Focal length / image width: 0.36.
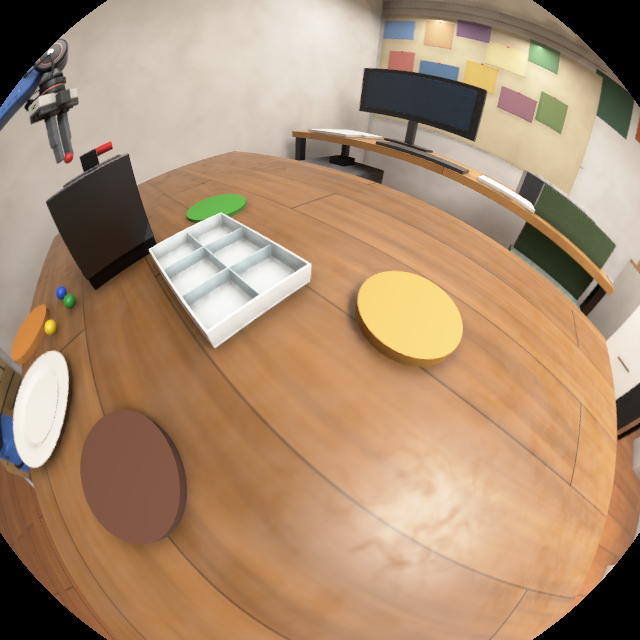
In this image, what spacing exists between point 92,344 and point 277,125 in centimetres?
201.5

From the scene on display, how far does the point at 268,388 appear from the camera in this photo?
0.195 metres

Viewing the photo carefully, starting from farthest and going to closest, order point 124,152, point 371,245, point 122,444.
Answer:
point 124,152
point 371,245
point 122,444

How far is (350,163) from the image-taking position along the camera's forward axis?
1469mm

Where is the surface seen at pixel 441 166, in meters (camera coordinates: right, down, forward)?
(0.655, -0.828, 0.936)

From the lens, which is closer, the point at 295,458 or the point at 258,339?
the point at 295,458

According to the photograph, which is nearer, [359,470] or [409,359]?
[359,470]

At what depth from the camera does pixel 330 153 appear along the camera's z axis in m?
2.014

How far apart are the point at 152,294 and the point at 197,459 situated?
22.5 centimetres

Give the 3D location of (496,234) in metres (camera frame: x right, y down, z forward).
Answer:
(1.902, -0.922, 1.868)

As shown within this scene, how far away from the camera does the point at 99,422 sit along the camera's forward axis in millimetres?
135

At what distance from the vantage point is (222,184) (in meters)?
0.525

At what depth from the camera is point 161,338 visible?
0.217 metres

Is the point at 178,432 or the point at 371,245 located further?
the point at 371,245

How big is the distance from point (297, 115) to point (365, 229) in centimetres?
193.9

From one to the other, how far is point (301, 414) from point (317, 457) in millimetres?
39

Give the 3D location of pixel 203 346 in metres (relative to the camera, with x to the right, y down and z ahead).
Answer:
(-0.120, 0.027, 0.216)

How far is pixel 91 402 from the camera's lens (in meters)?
0.155

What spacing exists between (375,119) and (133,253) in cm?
296.5

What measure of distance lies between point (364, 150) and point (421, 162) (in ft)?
6.032

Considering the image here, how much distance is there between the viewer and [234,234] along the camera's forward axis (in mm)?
318

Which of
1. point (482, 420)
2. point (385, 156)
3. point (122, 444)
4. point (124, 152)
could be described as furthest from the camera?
point (385, 156)

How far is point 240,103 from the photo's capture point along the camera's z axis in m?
1.058
